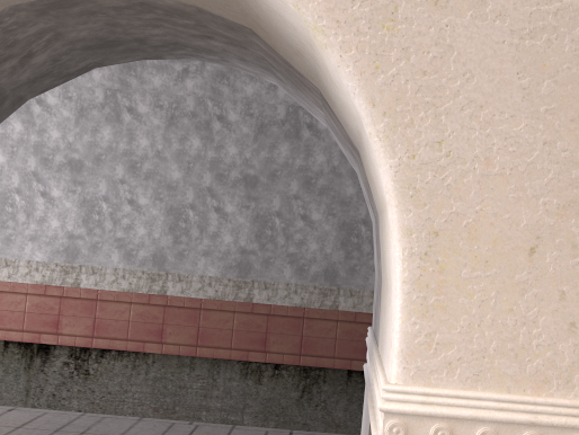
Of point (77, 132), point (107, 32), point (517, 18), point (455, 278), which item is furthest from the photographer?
point (77, 132)

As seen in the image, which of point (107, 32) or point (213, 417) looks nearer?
point (107, 32)

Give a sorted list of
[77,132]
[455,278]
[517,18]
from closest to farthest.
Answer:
[517,18], [455,278], [77,132]

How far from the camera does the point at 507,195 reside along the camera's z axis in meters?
3.43

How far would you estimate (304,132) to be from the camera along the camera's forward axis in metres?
11.2

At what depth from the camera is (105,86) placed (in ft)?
36.3

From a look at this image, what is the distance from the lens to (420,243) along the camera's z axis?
11.4 ft

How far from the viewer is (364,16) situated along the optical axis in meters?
3.28

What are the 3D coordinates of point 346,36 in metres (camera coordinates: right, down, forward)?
(0.19, -0.60, 3.31)

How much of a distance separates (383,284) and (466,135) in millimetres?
1362

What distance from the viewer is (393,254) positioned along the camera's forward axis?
3531 mm

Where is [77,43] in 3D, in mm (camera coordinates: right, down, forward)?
(-1234, -1019, 5940)

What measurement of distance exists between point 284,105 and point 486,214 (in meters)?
7.66

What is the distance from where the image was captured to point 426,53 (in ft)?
10.9

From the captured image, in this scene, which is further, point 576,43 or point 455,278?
point 455,278

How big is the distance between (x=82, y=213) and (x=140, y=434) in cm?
393

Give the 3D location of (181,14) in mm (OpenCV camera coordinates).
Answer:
(-557, -1060, 5240)

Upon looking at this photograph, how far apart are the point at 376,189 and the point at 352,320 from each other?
7.58 metres

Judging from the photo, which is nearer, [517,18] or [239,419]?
[517,18]

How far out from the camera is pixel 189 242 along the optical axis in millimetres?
11777

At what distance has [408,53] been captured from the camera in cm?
332

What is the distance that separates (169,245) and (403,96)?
864 centimetres

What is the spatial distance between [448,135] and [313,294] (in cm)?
840
